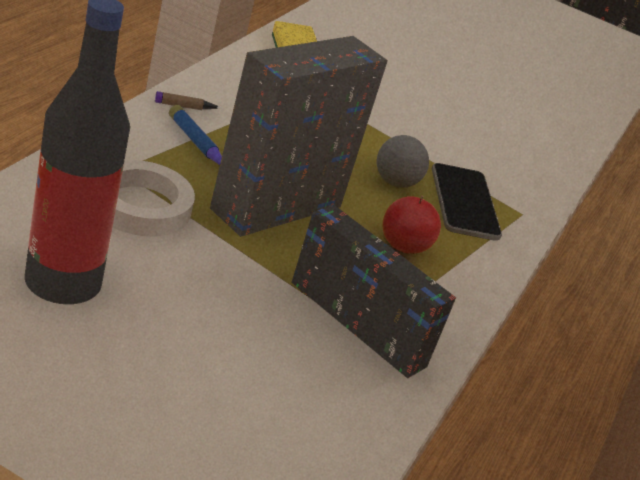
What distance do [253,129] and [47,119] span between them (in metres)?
0.259

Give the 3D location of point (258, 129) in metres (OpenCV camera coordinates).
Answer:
(-0.065, -0.117, 1.158)

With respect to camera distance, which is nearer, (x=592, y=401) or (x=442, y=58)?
(x=442, y=58)

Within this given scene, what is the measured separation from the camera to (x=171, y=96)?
1415 millimetres

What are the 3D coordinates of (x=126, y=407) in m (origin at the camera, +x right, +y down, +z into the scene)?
(-0.172, 0.149, 0.974)

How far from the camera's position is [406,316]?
42.46 inches

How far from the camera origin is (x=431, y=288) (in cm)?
107.2

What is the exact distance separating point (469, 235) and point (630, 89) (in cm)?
66.7

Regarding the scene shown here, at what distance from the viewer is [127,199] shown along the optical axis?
4.036 feet

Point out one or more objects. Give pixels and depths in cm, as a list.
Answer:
- marker [184,101]: 141.8 cm

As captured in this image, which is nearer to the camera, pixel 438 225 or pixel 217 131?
pixel 438 225

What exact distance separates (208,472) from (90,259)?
242mm

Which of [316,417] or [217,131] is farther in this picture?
[217,131]

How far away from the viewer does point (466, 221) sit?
1.361 metres

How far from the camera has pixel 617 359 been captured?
2315 millimetres

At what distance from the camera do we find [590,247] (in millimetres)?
2661

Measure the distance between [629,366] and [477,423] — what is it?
454mm

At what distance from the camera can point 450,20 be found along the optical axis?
1.907 meters
